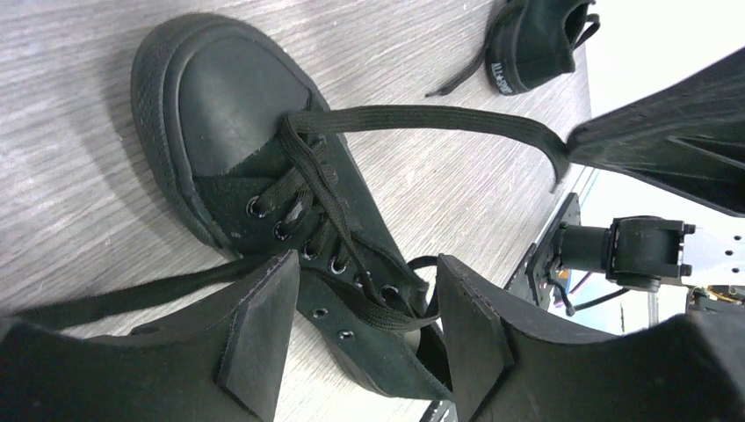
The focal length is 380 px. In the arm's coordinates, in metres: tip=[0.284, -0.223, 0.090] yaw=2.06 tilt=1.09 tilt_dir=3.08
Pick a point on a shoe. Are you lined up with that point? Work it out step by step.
Shoe: at (536, 35)
Going straight down, the gripper lands at: (314, 251)
Gap right in the picture ≈ 0.248 m
Gap up in the picture ≈ 0.178 m
Picture right, in the arm's axes = (cos(yaw), sin(yaw)) = (cos(2.06), sin(2.06)) = (-0.470, 0.883)
Picture up, in the arm's axes = (-sin(yaw), cos(yaw)) = (-0.883, -0.470)
Move = gap right · picture right + gap up · picture up = 0.248 · (-0.470, 0.883) + 0.178 · (-0.883, -0.470) = (-0.274, 0.135) m
Goal = tip + move = (0.284, -0.223) + (-0.274, 0.135) = (0.010, -0.088) m
Distance to move = √((-0.274)² + 0.135²) = 0.305 m
Lined up (within 0.02 m)? 0.305 ≥ 0.02, so no
